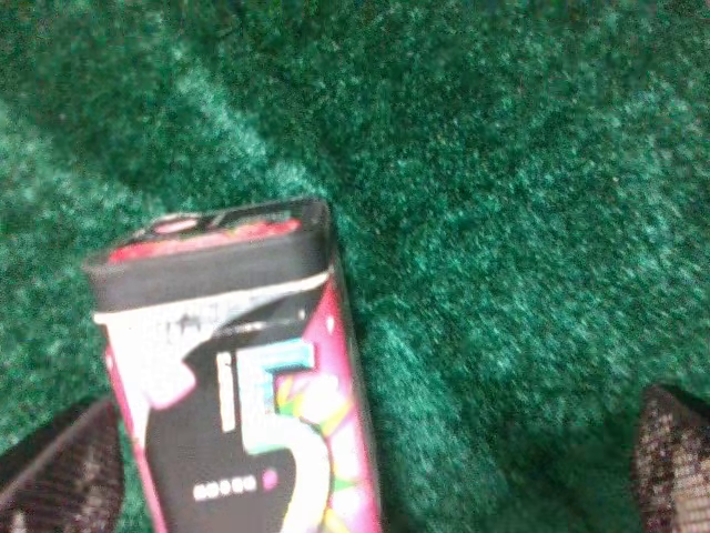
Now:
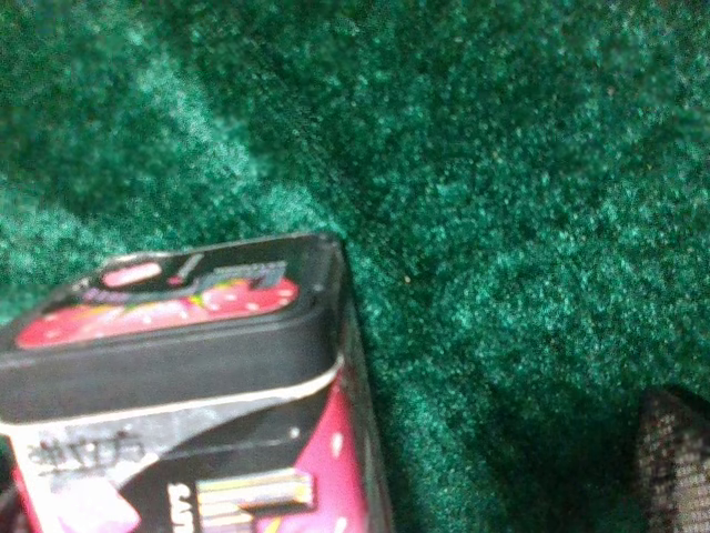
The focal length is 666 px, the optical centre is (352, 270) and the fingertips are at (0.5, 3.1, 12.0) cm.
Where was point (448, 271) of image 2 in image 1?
[408, 226]
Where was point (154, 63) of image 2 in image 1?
[191, 72]
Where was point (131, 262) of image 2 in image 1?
[172, 220]
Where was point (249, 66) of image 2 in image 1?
[259, 73]
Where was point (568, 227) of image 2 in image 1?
[494, 190]
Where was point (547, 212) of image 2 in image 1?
[478, 180]
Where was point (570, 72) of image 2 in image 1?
[490, 76]
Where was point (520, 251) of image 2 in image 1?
[460, 210]
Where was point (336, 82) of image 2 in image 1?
[323, 85]
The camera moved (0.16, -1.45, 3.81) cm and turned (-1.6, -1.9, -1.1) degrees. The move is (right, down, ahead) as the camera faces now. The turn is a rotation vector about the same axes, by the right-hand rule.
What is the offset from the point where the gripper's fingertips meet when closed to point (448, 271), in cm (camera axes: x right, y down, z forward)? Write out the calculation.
In image 1: (408, 226)
Lens distortion: small
Without the rotation = (408, 226) rotated by (1.6, 1.9, 1.1) degrees = (431, 208)
Parallax in y = 208 - 271 = -63 px
Pixels from centre = 208 - 270 = -62 px
Depth = (focal length · move down - pixels from centre · move ahead) / parallax = (666 · (-1.45) - (-62) · 3.81) / (-63) = (-965.7 - (-236.22)) / (-63) = -729.48 / (-63) = 11.6 cm
Right of the camera = (x - centre x) · depth / focal length = (448 - 352) · 11.6 / 666 = 1.7 cm
Down from the camera = (y - centre y) · depth / focal length = (271 - 270) · 11.6 / 666 = 0.0 cm
Offset = (right, down, depth) - fingertips = (1.7, 0.0, 11.6) - (0.5, 3.1, 12.0) = (1.2, -3.1, -0.4) cm
Between the fingers? no
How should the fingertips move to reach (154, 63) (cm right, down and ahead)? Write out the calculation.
In image 1: (191, 72)
Lens distortion: small
Without the rotation = (191, 72) rotated by (1.6, 1.9, 1.1) degrees = (217, 50)
Parallax in x = 217 - 154 = 63 px
Pixels from centre = 217 - 352 = -135 px
Depth = (focal length · move right - pixels from centre · move ahead) / parallax = (666 · 0.16 - (-135) · 3.81) / 63 = (106.56 - (-514.35)) / 63 = 620.91 / 63 = 9.9 cm
Right of the camera = (x - centre x) · depth / focal length = (154 - 352) · 9.9 / 666 = -2.9 cm
Down from the camera = (y - centre y) · depth / focal length = (63 - 270) · 9.9 / 666 = -3.1 cm
Offset = (right, down, depth) - fingertips = (-2.9, -3.1, 9.9) - (0.5, 3.1, 12.0) = (-3.4, -6.2, -2.1) cm
Between the fingers? no
